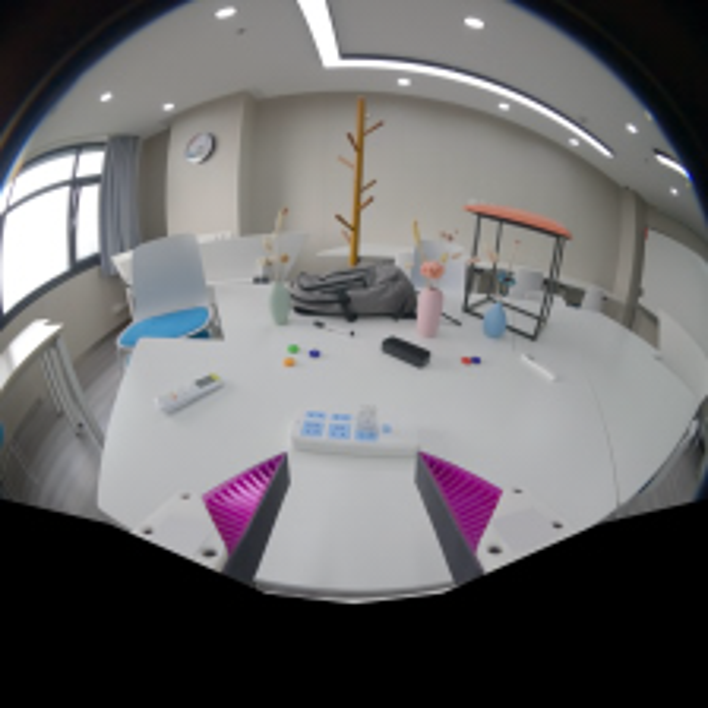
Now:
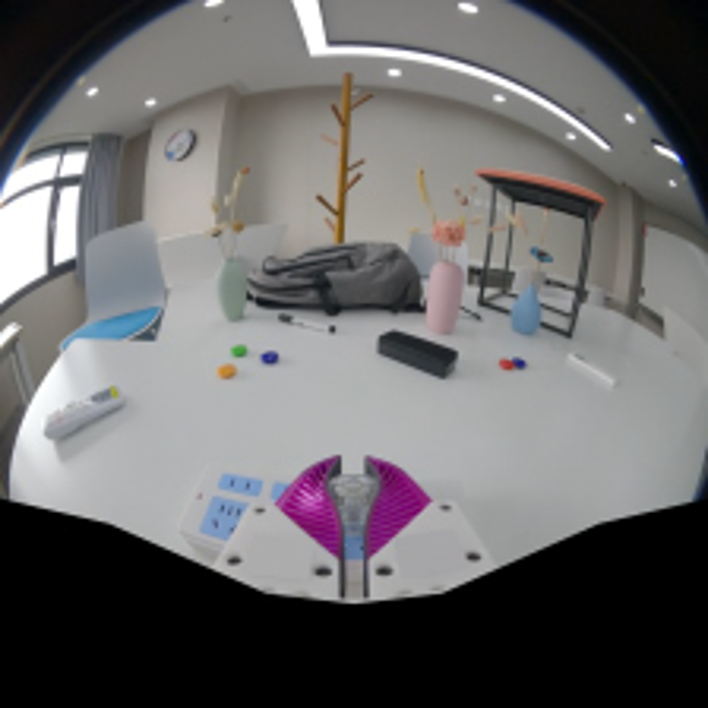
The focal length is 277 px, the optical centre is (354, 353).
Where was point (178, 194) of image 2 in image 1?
[201, 195]
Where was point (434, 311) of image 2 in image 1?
[422, 321]
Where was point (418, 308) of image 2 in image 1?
[413, 316]
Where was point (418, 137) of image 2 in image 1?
[426, 143]
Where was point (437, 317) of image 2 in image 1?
[424, 326]
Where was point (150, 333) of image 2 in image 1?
[206, 332]
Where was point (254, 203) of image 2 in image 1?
[273, 204]
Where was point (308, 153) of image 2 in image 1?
[323, 158]
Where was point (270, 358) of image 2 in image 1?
[314, 353]
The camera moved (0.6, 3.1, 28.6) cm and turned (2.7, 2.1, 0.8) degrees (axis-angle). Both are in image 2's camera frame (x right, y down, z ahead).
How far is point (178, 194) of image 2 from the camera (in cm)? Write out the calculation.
In image 1: (201, 195)
Lens distortion: too large to triangulate
Depth by eye: about 190.4 cm
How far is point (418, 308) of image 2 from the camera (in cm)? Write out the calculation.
In image 1: (413, 316)
Lens distortion: small
Corrected for the turn = (413, 316) rotated by (-2.7, -2.1, -0.8) degrees = (402, 329)
Disparity in y = 329 - 308 = 21 px
Pixels from centre = 329 - 353 = -24 px
Depth = (focal length * move down - pixels from centre * move ahead) / disparity = (277 * 3.1 - (-24) * 28.6) / 21 = (858.7 - (-686.4)) / 21 = 1545.1 / 21 = 73.6 cm
